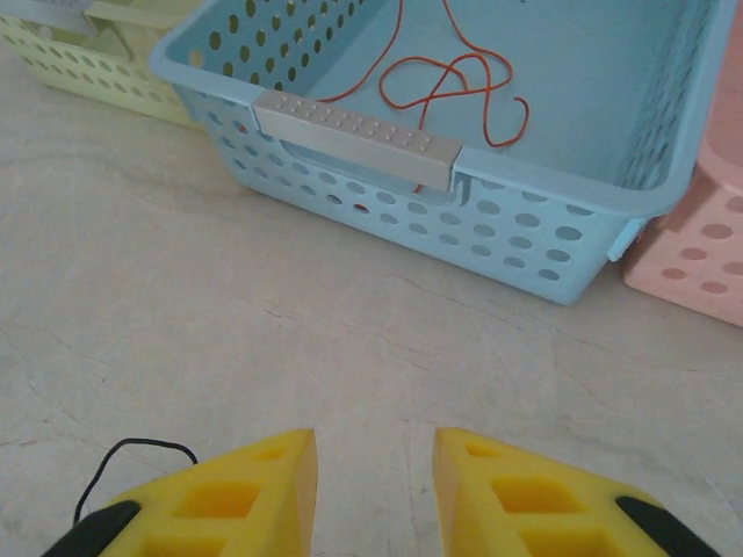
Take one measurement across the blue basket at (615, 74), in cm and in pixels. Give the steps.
Physical size ≈ 20.1 cm
Opposite edges: (219, 152), (695, 152)
Size in pixels = 695 − 219 = 476 px
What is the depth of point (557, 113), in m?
0.263
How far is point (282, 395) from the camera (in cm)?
19.8
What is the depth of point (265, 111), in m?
0.167
